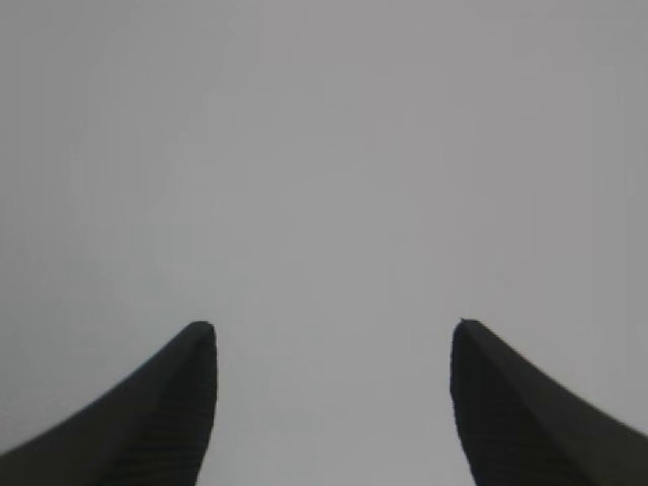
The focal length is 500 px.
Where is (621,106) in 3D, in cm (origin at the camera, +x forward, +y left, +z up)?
(38.8, -22.9, 9.2)

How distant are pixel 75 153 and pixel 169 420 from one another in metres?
0.304

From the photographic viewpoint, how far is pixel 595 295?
1.260 ft

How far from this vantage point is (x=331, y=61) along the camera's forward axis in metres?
0.368

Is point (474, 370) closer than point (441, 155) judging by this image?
Yes

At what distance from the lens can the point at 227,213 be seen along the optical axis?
1.164ft

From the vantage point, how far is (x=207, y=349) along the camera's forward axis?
0.362 ft

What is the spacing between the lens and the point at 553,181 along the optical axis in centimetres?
38.2

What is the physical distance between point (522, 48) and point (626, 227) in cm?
15.9

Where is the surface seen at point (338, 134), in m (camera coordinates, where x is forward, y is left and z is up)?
(0.366, -0.011, 0.068)

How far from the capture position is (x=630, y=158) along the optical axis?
38.7cm

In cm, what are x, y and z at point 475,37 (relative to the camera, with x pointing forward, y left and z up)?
(38.0, -11.5, 14.3)

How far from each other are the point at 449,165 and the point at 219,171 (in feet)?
0.558

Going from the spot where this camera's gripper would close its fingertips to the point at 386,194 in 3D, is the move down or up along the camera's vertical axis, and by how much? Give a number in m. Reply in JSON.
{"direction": "up", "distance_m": 0.055}

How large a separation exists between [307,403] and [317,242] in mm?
115

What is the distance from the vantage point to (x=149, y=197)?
349mm

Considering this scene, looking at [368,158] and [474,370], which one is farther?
[368,158]

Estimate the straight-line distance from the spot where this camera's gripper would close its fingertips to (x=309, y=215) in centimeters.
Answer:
24.5

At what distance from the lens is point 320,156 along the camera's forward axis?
0.364m

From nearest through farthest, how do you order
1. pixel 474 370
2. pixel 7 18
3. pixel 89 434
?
pixel 89 434 → pixel 474 370 → pixel 7 18

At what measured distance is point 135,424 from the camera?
0.076 metres

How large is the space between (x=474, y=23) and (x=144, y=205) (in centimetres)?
27.8

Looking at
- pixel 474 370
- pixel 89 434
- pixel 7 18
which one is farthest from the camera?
pixel 7 18

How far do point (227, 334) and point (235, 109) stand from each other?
16.0cm

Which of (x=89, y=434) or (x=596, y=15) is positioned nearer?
(x=89, y=434)

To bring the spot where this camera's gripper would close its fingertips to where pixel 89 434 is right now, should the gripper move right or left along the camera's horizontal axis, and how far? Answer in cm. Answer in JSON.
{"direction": "left", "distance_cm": 3.6}

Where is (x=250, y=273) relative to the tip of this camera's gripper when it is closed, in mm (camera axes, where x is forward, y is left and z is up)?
(235, 55, -2)
